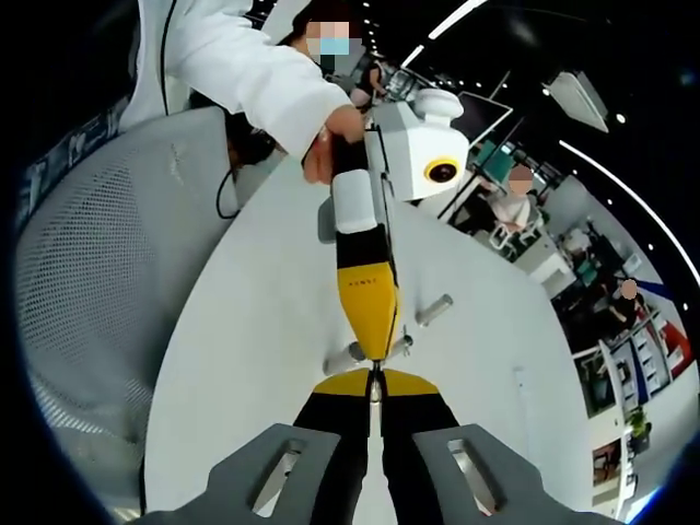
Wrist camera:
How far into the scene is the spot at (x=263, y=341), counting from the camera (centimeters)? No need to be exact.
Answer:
22 centimeters
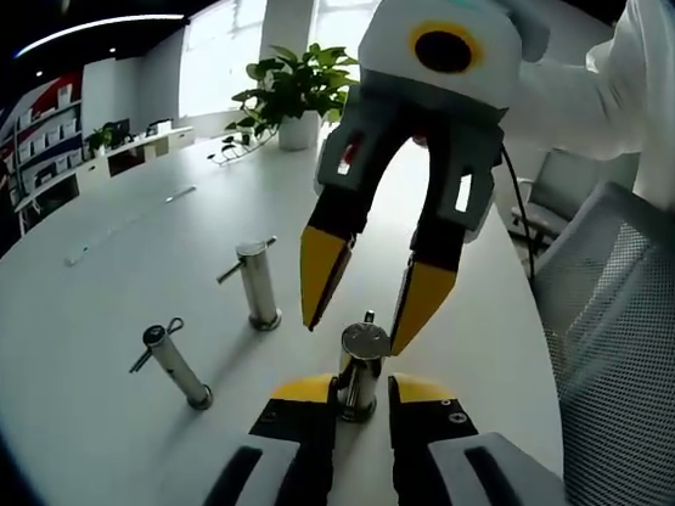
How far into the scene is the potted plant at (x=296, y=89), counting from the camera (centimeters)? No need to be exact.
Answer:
64 centimeters
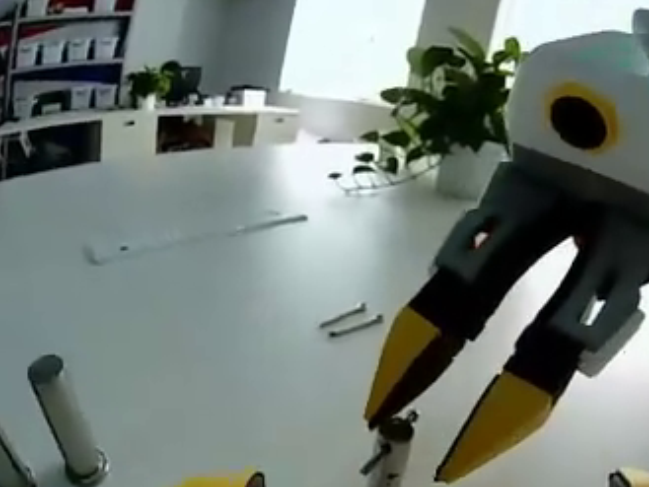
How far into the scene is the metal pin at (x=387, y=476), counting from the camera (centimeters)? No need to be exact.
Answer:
14 centimeters
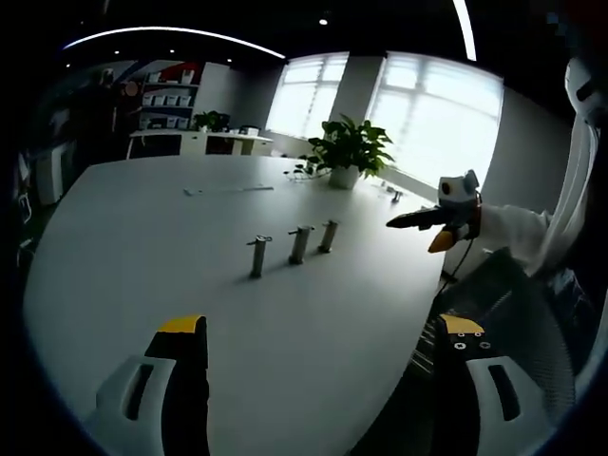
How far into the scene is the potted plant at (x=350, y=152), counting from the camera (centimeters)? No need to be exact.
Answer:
86 centimeters
